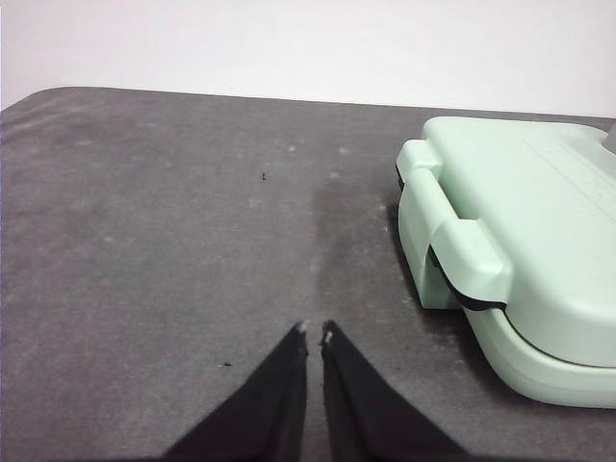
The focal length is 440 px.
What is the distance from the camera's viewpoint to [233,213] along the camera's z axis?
0.396 metres

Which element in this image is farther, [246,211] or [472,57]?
[472,57]

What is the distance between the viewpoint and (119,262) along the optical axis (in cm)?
32.7

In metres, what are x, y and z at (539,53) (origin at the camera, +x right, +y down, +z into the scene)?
(0.344, -0.274, 0.674)

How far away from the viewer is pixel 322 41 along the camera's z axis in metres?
0.655

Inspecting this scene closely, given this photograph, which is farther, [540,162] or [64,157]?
[64,157]

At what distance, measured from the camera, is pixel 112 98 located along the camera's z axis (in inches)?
25.33

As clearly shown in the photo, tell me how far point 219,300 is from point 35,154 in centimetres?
31.7

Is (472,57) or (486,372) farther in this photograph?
(472,57)

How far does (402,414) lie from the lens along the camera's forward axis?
7.6cm

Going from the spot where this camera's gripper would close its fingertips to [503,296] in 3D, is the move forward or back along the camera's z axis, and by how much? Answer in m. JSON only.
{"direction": "forward", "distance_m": 0.100}

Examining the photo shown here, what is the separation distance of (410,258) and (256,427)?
259mm

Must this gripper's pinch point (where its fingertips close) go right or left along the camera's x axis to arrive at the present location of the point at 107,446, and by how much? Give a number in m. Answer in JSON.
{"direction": "left", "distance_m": 0.101}

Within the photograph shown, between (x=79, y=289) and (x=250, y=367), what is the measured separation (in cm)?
13.7

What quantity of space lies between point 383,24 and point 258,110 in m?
0.223

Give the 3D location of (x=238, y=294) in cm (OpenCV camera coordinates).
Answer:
(-5.4, 4.4, 30.6)

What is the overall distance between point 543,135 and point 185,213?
1.022 feet

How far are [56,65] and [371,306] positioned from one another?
2.069ft

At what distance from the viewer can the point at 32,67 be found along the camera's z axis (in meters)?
0.658

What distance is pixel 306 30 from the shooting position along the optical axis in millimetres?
646

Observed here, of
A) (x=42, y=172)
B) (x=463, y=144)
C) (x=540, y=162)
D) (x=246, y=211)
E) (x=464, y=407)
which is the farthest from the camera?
(x=42, y=172)

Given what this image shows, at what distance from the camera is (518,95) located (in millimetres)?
711

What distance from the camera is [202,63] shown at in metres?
0.665

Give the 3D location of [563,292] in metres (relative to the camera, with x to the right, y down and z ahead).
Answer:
(0.112, 0.027, 0.198)

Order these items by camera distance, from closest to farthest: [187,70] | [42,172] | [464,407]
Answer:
1. [464,407]
2. [42,172]
3. [187,70]

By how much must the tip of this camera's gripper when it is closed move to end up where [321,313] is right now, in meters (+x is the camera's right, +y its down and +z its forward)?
(0.003, 0.026, 0.172)

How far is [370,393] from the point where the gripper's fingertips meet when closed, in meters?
0.042
